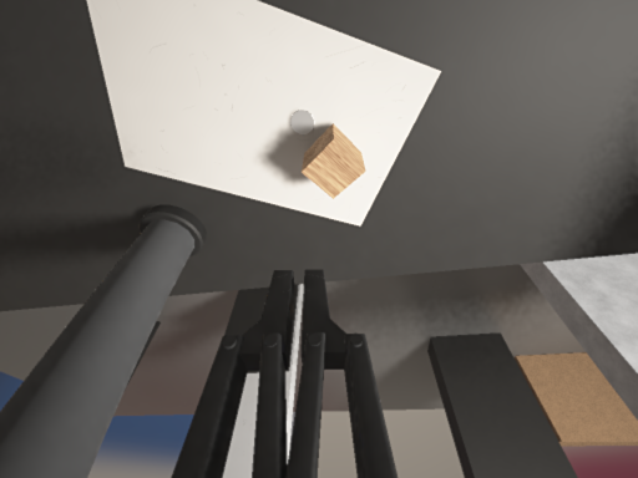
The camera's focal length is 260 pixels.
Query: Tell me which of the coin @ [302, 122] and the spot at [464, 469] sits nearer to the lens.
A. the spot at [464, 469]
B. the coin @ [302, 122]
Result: B. the coin @ [302, 122]
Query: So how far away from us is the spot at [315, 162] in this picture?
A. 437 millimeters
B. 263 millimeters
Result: B. 263 millimeters
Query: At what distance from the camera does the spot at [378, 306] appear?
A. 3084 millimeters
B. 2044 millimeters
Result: B. 2044 millimeters
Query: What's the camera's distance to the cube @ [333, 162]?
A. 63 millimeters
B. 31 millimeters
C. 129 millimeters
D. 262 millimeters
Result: D. 262 millimeters
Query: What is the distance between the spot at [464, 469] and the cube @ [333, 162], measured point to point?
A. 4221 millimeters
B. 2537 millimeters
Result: B. 2537 millimeters
